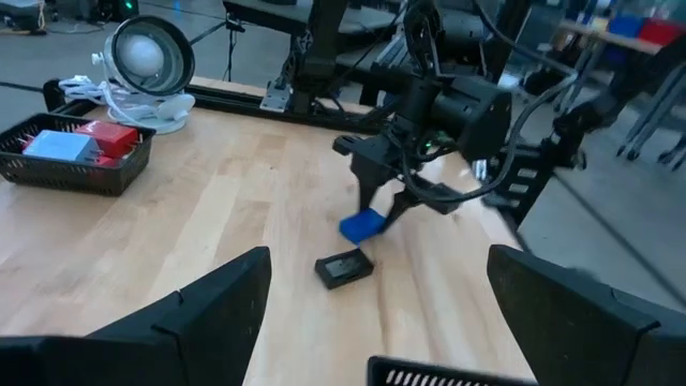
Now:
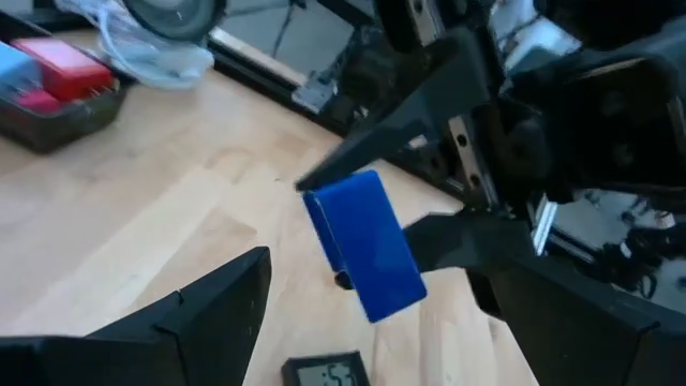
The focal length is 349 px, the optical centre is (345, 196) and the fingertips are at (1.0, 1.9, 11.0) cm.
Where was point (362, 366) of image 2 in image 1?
[364, 255]
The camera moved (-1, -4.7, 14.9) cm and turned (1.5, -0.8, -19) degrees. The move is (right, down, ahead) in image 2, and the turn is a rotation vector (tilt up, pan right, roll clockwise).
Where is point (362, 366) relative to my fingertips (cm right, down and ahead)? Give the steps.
Same point in image 1: (364, 255)
Lens distortion: small
Corrected for the turn = (364, 255) rotated by (-1.5, 0.8, 19) degrees = (347, 268)
Parallax in y = 268 − 366 = -98 px
Pixels from centre = 268 − 196 = 72 px
Depth = (focal length × move down − pixels from centre × move ahead) / parallax = (349 × (-4.7) − 72 × 14.9) / (-98) = (-1640.3 − 1072.8) / (-98) = -2713.1 / (-98) = 27.7 cm
Right of the camera = (x − centre x) × depth / focal length = (362 − 345) × 27.7 / 349 = 1.3 cm
Down from the camera = (y − centre y) × depth / focal length = (366 − 196) × 27.7 / 349 = 13.5 cm
From the fingertips = (right, down, depth) − fingertips = (1.3, 13.5, 27.7) − (1.0, 1.9, 11.0) = (0.3, 11.6, 16.7) cm
Would closing now pinch that exact spot? no
